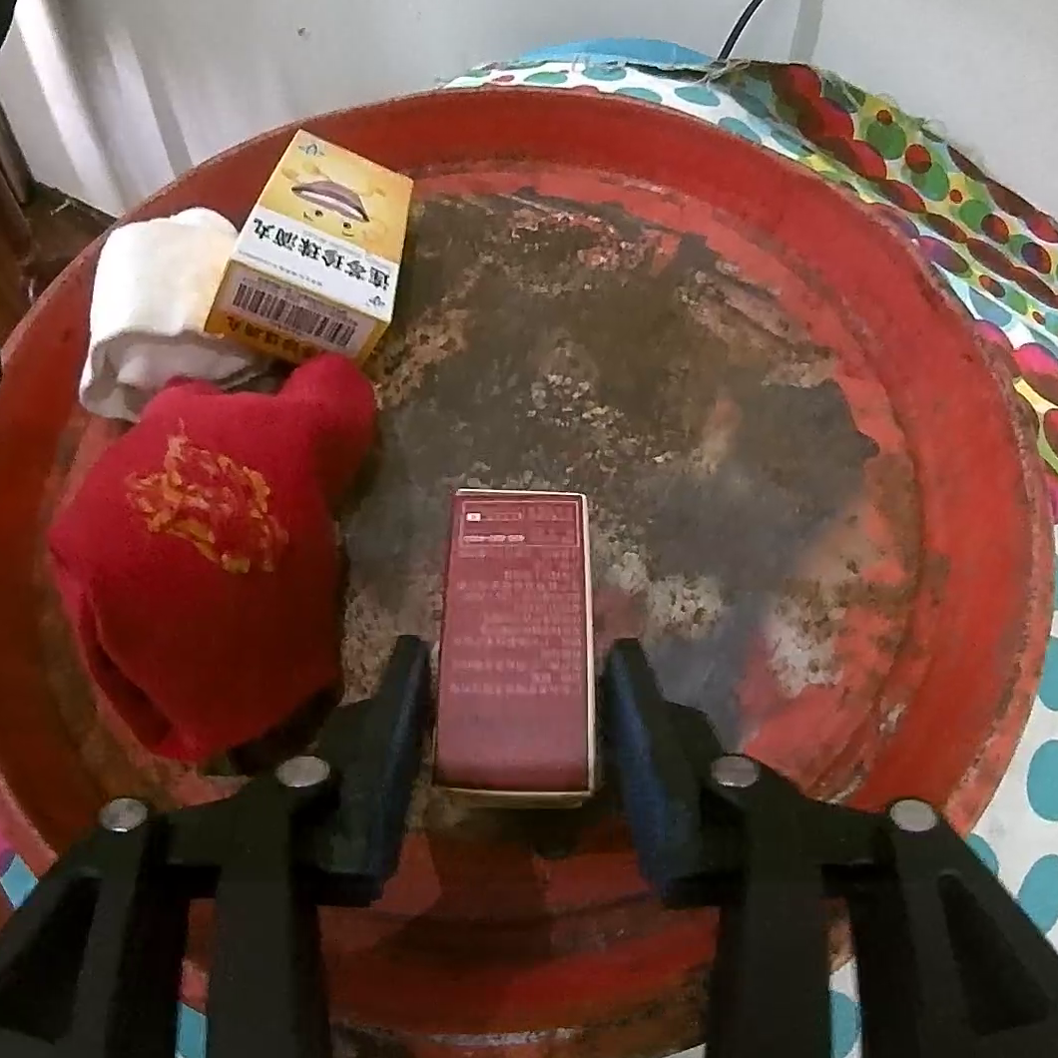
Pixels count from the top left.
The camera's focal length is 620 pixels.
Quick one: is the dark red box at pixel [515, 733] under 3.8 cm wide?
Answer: Yes.
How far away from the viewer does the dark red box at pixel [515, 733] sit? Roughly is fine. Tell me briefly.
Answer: Estimated at 10 cm.
